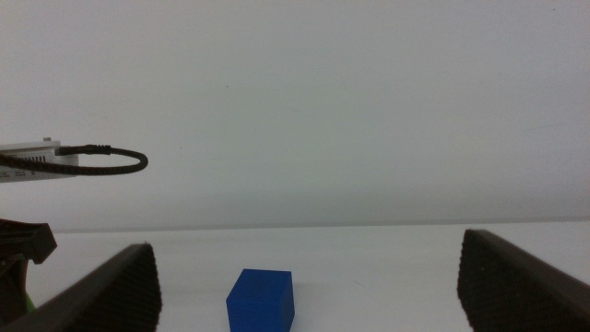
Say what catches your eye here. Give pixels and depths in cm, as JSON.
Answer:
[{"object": "blue cube", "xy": [261, 298], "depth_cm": 38.0}]

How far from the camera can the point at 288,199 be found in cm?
66.0

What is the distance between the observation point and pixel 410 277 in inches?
18.86

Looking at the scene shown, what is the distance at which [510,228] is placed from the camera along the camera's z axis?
0.567 metres

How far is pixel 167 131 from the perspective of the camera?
0.634 meters

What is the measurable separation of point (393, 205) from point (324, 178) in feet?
0.382

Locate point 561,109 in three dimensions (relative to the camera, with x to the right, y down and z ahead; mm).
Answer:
(384, -83, 588)

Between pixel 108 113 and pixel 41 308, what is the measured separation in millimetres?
604

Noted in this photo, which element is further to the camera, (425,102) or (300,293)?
(425,102)

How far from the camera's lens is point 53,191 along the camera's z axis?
2.226ft

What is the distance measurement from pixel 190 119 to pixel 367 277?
1.123 feet

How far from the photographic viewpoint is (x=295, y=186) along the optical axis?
652 millimetres

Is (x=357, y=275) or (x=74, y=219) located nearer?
(x=357, y=275)

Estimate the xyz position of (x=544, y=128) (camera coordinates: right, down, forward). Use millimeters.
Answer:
(365, -56, 599)

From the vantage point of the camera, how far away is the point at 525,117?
59.5cm

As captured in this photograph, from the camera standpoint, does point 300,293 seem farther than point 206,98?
No

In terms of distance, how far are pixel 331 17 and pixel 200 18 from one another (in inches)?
7.08

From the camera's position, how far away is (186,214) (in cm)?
67.9
